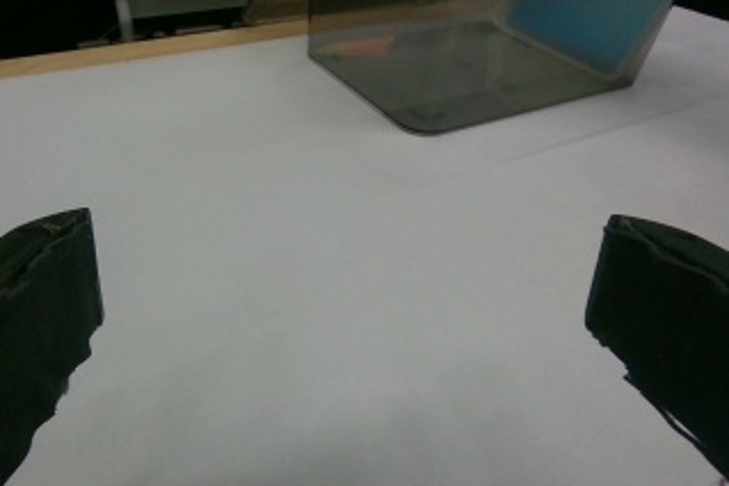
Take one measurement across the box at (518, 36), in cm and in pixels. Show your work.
Physical size ~ 25.2 cm
Endpoints: (311, 36), (654, 36)
Apparent size = 654 - 311 = 343 px
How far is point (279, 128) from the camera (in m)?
0.33
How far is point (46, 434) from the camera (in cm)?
16.4
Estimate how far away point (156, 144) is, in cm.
30.8
